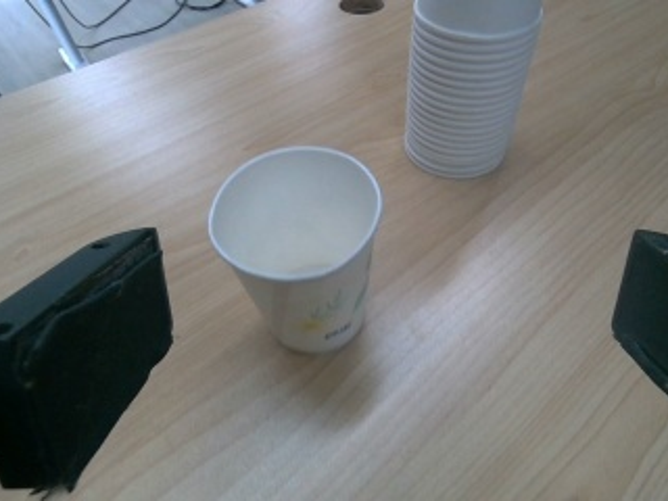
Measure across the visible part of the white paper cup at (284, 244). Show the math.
Real size ≈ 6.5 cm
Edges: (208, 232), (371, 259)
Size in pixels = √((371 - 208)² + (259 - 232)²) = 165 px
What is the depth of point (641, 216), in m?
0.28
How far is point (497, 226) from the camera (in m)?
0.28
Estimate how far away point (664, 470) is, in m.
0.19
